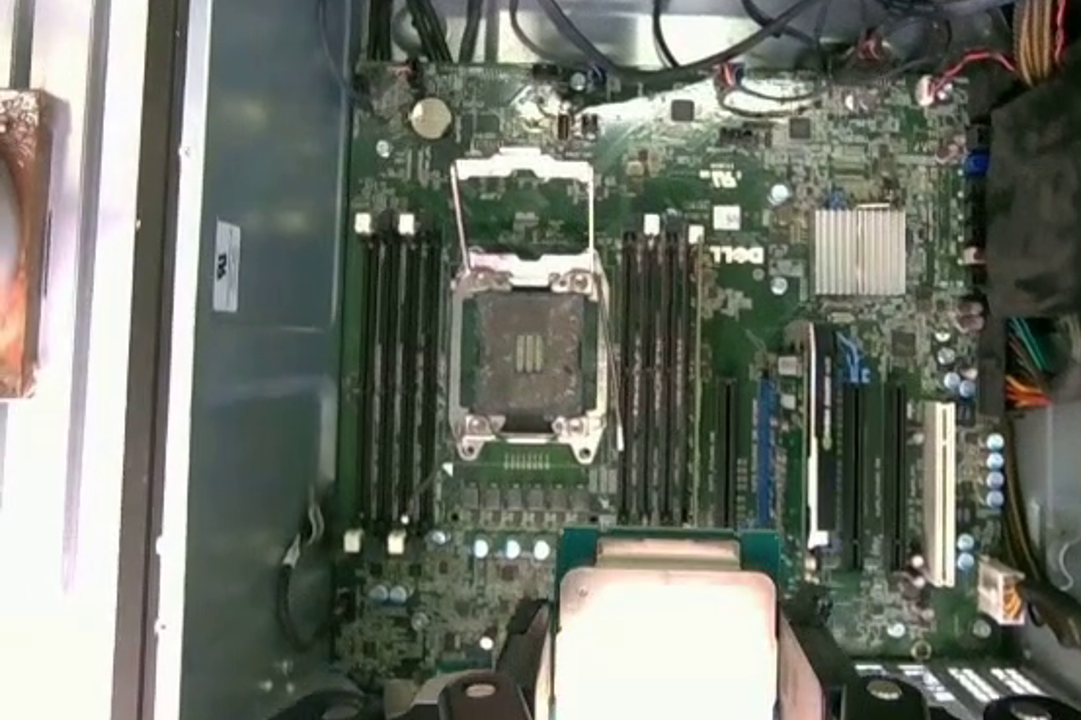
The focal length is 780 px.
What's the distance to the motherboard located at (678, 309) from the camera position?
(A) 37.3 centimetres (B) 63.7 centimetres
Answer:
(A)
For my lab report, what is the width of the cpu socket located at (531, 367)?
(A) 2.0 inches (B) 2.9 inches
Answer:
(B)
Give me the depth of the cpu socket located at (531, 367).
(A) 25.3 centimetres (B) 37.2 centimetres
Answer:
(B)
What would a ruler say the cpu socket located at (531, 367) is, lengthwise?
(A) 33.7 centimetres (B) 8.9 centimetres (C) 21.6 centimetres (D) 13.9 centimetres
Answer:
(D)
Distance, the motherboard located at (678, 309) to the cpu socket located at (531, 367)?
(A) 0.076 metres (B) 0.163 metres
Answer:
(A)
